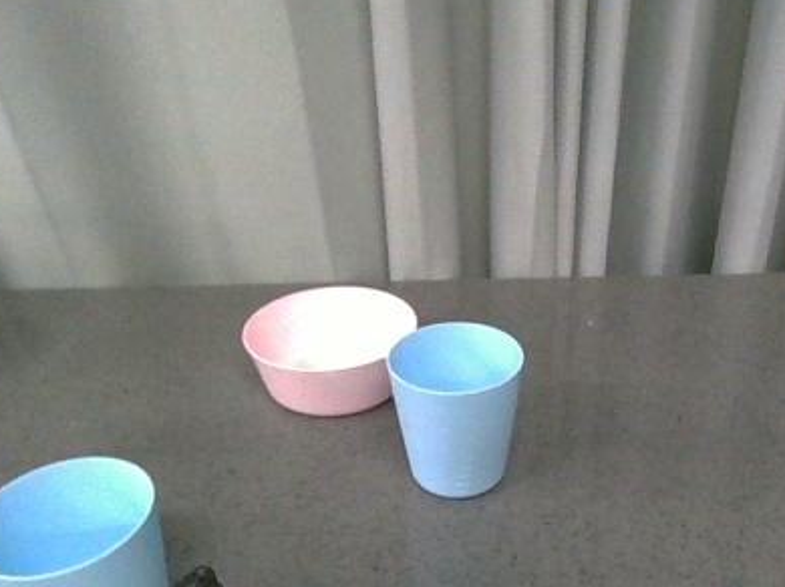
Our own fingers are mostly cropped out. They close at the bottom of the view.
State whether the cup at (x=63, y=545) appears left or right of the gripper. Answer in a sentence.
For alignment with the cup at (x=63, y=545), the direction of travel is left.
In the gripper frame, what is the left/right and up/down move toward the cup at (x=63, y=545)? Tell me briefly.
Move the gripper 210 mm left and 178 mm down.
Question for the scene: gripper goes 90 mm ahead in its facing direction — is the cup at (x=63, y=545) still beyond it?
Yes.
